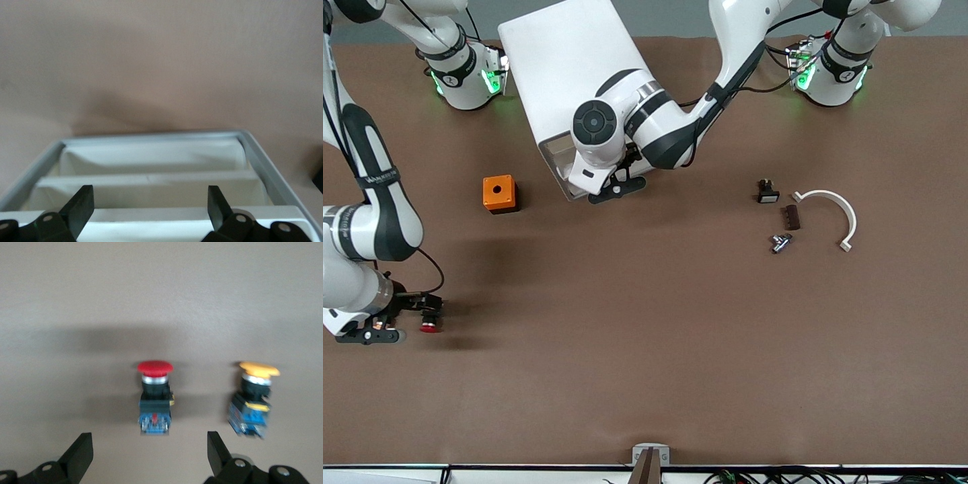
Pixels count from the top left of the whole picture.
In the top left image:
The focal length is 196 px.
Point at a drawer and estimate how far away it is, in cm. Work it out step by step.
Pixel: (151, 161)
Edge pixels: (59, 159), (244, 153)
Apparent size = √((244 − 59)² + (159 − 153)²) = 185 px
True size ≈ 25.5 cm
Depth = focal length × true size / apparent size = 196 × 25.5 / 185 = 27.0 cm
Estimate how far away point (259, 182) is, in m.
0.205
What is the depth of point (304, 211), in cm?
15.7
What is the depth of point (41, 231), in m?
0.094
